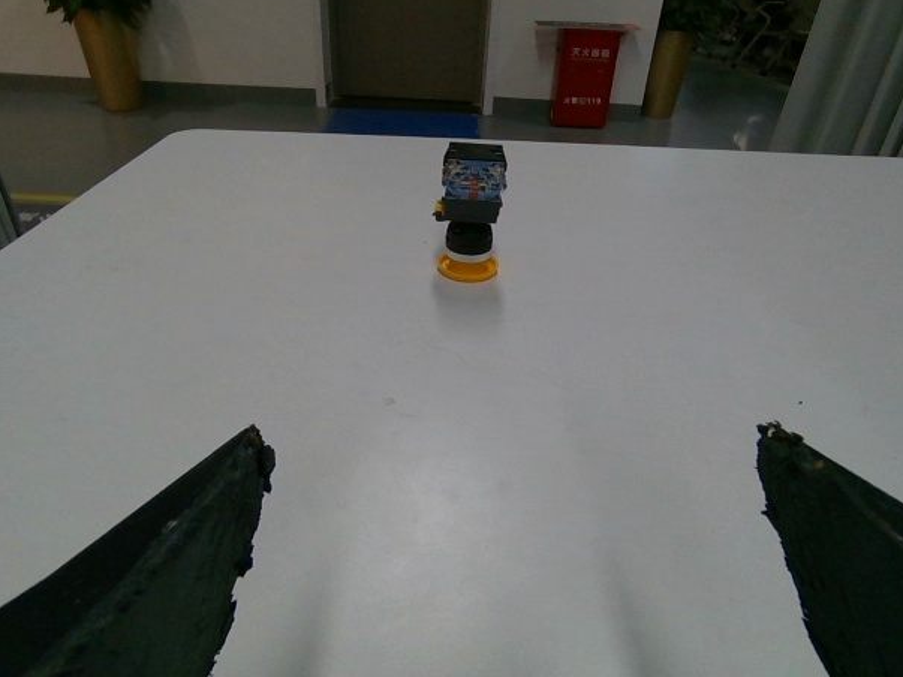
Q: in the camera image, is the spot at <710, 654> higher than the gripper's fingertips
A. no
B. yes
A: A
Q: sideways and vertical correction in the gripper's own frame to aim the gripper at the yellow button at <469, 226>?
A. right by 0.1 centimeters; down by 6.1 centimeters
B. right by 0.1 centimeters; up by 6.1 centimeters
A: A
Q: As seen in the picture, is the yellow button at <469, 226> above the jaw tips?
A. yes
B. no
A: A
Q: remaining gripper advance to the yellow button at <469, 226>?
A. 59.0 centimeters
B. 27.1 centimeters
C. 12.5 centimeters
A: B
